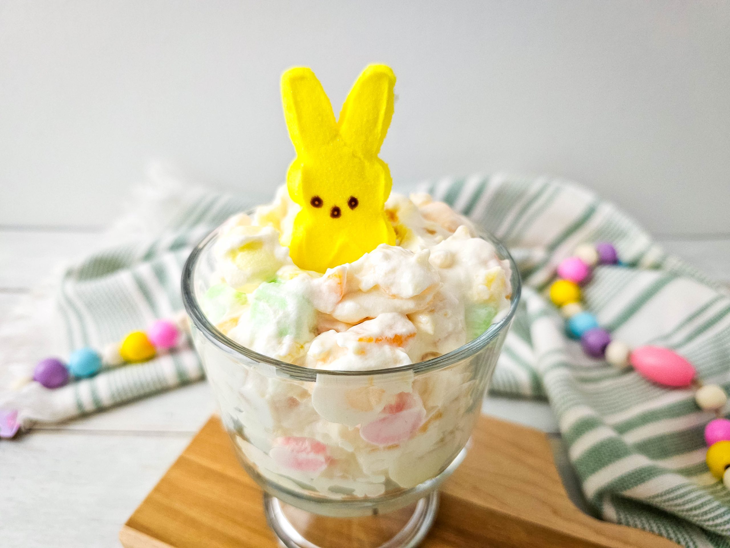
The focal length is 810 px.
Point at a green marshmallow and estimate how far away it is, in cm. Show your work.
Position in the image: (283, 310)
Edge pixels: (251, 294), (313, 327)
Size in the image = √((313 - 251)² + (327 - 294)²) = 70 px
Actual size ≈ 1.7 cm
Distance = focal length · actual size / size in the image = 810 · 1.7 / 70 = 19.7 cm
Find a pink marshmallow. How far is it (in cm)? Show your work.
Position in the image: (395, 421)
Edge pixels: (365, 440), (422, 404)
Size in the image = √((422 - 365)² + (440 - 404)²) = 67 px
Actual size ≈ 1.6 cm
Distance = focal length · actual size / size in the image = 810 · 1.6 / 67 = 19.3 cm
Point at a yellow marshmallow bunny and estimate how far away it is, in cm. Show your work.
Position in the image: (338, 166)
Edge pixels: (334, 266), (369, 66)
Size in the image = √((369 - 334)² + (266 - 66)²) = 203 px
Actual size ≈ 5.5 cm
Distance = focal length · actual size / size in the image = 810 · 5.5 / 203 = 21.9 cm
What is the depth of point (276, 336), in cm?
19.3
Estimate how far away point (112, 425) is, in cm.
30.5
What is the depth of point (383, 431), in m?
0.192
